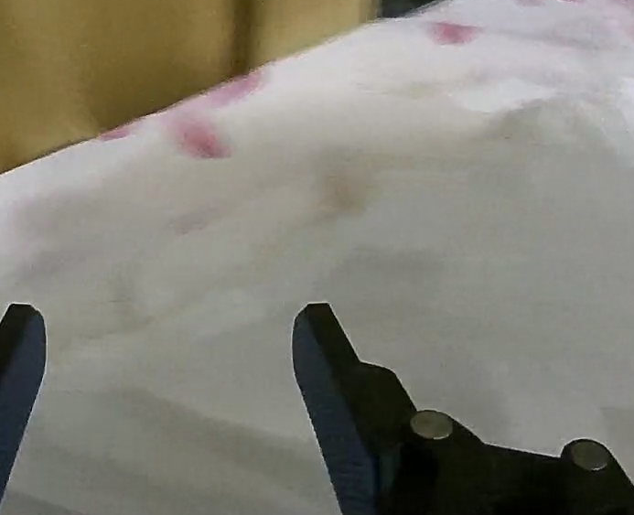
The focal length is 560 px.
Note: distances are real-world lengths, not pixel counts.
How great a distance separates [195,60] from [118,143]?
6.2 cm

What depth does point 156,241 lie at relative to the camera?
0.808 feet

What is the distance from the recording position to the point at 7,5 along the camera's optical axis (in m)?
0.17

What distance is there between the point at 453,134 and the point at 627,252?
0.12 meters

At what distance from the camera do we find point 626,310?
238 mm

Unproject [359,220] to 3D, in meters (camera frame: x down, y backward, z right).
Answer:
(-0.017, -0.263, 0.020)

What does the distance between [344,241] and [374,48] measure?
0.519ft

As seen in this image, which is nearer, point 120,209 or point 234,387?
point 234,387

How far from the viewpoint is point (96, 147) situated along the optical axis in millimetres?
275

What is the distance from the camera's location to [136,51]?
0.26 metres

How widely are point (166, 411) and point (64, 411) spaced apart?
3.8cm

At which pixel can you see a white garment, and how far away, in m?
(497, 247), 0.258 m

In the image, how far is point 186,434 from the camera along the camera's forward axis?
0.629 feet

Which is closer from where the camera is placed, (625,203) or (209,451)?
(209,451)

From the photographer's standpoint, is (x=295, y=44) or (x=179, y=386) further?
(x=295, y=44)

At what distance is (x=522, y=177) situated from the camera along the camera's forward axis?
28.8cm

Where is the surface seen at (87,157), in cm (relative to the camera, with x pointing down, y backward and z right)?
(-5.0, -26.9, -11.7)

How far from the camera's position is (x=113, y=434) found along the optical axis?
18.7 centimetres
